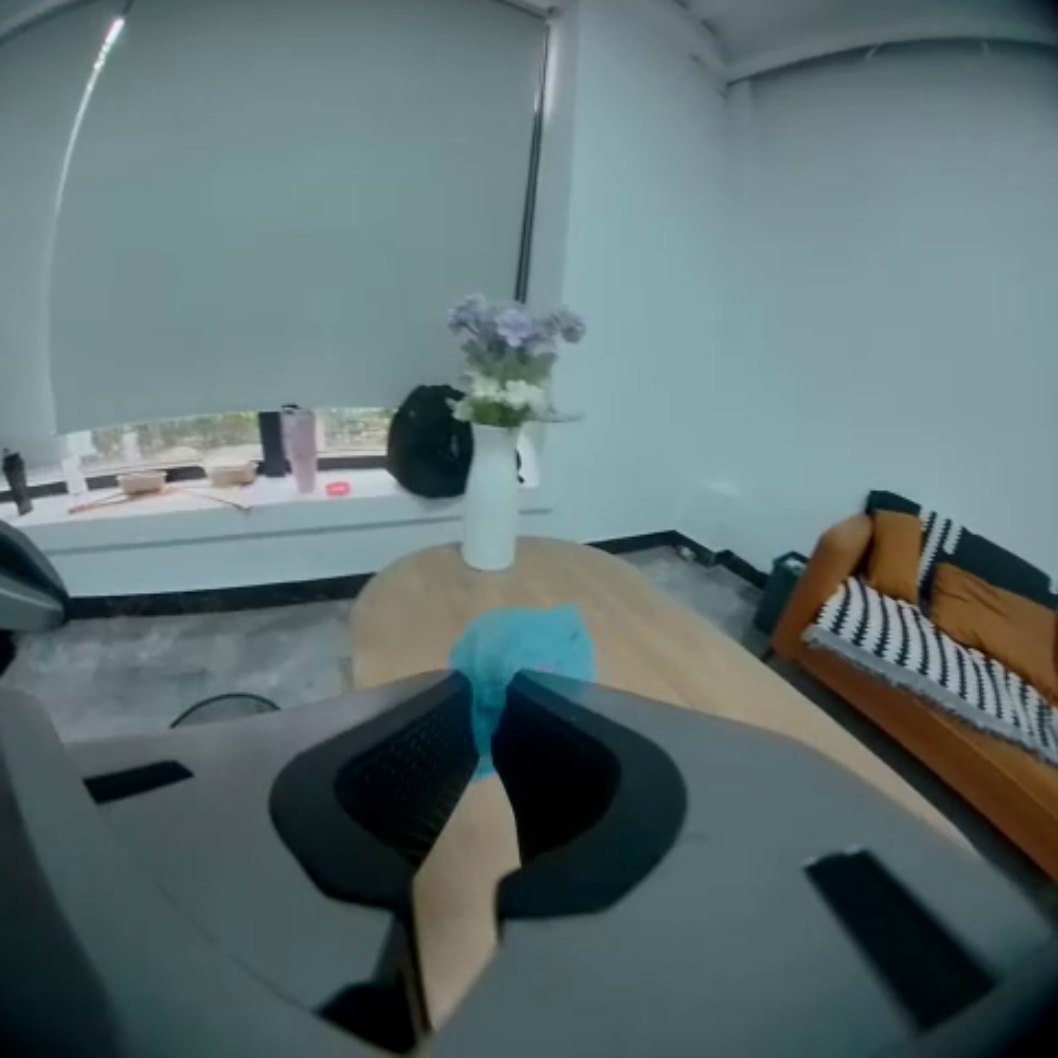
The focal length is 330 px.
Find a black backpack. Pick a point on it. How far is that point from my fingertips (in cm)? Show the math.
Where the fingertips would meet: at (470, 662), depth ~ 10.7 cm
Black backpack: at (428, 445), depth ~ 95.8 cm
Forward = object depth - fingertip depth = 95.8 - 10.7 = 85.1 cm
Right of the fingertips ~ -17.8 cm
Down from the fingertips ~ -23.7 cm
Straight-line distance = sqrt(forward**2 + right**2 + down**2) = sqrt(85.1**2 + (-17.8)**2 + (-23.7)**2) = 90.1 cm
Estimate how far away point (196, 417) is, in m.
0.86
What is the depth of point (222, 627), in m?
0.86
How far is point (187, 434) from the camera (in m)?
0.93
